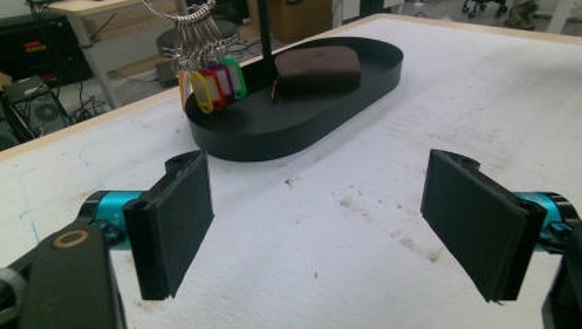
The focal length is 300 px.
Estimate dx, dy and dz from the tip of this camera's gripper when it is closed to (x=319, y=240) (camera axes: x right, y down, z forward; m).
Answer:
(0.009, 0.044, 0.088)

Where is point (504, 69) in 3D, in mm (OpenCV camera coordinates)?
(281, -126, 390)

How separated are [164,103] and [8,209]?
0.633 ft

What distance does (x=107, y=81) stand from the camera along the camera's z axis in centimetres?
154.9

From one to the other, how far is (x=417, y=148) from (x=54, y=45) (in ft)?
8.665

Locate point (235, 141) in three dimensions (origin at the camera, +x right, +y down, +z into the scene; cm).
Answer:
(-4.9, -2.0, 26.2)

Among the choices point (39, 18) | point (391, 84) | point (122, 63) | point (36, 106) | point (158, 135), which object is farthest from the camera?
point (39, 18)

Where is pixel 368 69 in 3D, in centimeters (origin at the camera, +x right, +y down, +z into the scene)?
(10.8, -13.3, 41.5)

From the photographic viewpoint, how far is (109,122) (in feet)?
1.174

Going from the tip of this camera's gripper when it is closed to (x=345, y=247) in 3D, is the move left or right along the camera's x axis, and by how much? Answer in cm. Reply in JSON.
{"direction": "right", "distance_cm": 2.6}

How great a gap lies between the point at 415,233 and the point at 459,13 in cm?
337.9

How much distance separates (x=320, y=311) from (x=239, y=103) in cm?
26.7

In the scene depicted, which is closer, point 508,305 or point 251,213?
point 508,305

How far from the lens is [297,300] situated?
0.557 feet

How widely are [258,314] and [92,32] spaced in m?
1.809

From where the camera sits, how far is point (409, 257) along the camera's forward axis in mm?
186

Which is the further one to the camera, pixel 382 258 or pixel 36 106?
pixel 36 106

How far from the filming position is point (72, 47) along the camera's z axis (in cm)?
210.9

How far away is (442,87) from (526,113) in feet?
0.301

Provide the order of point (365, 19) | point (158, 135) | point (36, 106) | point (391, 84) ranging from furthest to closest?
1. point (36, 106)
2. point (365, 19)
3. point (391, 84)
4. point (158, 135)

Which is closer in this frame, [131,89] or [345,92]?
[345,92]

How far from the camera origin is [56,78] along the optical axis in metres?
2.158

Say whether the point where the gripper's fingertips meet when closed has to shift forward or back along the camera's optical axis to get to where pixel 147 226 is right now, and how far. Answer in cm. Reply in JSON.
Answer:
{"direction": "back", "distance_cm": 4.7}

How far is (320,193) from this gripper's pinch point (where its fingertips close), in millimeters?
124

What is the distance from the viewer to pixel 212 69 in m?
0.317

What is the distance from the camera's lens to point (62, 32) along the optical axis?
2036 mm

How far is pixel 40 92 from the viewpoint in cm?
128.6
